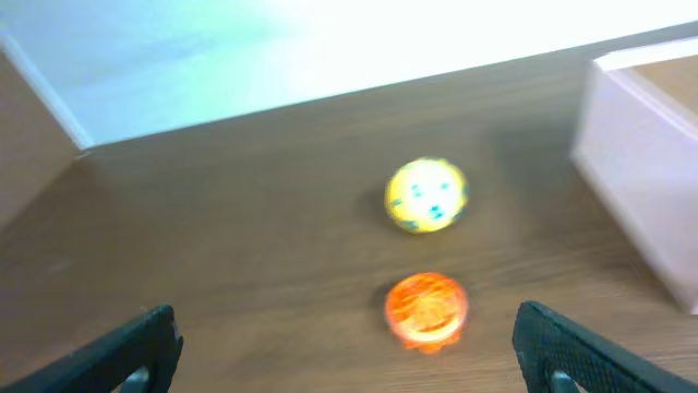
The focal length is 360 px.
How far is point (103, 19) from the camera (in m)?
0.531
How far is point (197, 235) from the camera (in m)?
0.402
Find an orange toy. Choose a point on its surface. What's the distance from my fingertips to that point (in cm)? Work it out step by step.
Where the fingertips would meet: at (346, 323), depth ≈ 9.5 cm
Orange toy: at (428, 300), depth ≈ 24.5 cm
Ahead = object depth − fingertip depth = 24.5 − 9.5 = 15.0 cm
Right of the fingertips ≈ 5.5 cm
Down from the fingertips ≈ 3.8 cm
Straight-line distance = √(ahead² + right² + down²) = √(15.0² + 5.5² + 3.8²) = 16.4 cm
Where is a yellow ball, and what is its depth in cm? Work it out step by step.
Position in the image: (428, 192)
Opposite edges: (410, 162), (442, 227)
Apparent size = √((442 − 410)² + (227 − 162)²) = 72 px
Physical size ≈ 6.2 cm
Depth = focal length × physical size ÷ apparent size = 360 × 6.2 ÷ 72 = 31.0 cm
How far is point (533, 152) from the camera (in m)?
0.384
